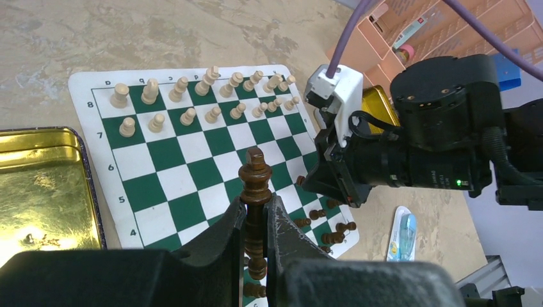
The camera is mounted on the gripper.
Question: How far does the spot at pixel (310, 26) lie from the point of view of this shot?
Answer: 595 mm

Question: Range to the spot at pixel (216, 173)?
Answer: 358 mm

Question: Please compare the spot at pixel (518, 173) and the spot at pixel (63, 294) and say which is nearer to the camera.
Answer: the spot at pixel (63, 294)

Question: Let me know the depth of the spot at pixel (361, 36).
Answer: 528 mm

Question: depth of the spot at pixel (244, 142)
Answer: 398 mm

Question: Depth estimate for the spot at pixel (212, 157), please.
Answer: 363 mm

